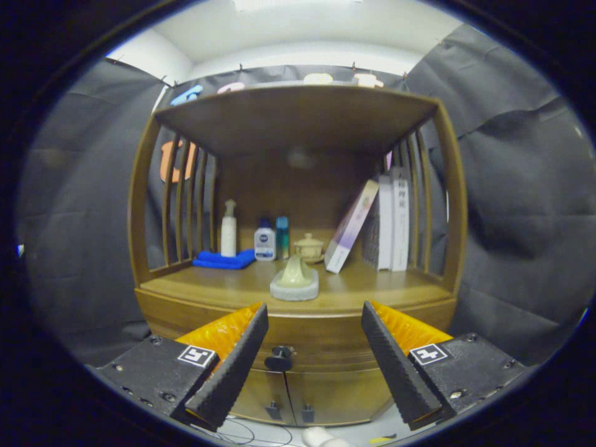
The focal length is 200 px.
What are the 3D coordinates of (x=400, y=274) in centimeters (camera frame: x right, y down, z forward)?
(21.1, 12.1, 36.5)

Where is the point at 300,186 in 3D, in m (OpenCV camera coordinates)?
(0.007, -0.125, 0.582)

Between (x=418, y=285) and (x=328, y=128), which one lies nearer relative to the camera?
(x=418, y=285)

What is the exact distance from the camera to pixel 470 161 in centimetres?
55.3

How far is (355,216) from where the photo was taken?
40.7cm

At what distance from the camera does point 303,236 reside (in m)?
0.58

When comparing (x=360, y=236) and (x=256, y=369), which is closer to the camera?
(x=256, y=369)

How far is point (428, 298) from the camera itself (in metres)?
0.23

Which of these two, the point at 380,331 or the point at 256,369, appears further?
the point at 256,369

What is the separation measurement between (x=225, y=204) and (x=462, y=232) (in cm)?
57.9

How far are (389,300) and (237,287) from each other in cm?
24.9

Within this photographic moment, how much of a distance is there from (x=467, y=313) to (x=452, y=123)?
1.00 metres

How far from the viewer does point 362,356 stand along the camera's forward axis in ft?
0.71

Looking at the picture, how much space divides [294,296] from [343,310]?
0.233 feet

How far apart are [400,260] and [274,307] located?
29.8 cm

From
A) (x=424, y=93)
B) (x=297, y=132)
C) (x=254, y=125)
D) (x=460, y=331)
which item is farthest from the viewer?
(x=424, y=93)

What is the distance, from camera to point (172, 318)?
9.44 inches

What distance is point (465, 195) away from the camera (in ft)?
0.69

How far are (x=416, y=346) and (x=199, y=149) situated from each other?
2.060ft

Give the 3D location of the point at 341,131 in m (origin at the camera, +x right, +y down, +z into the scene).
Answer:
(0.097, -0.248, 0.416)

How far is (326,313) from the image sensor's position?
229 mm

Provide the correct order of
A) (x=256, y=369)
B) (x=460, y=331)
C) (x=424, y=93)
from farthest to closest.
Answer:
(x=424, y=93) → (x=460, y=331) → (x=256, y=369)

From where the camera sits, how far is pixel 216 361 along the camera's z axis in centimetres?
6.4
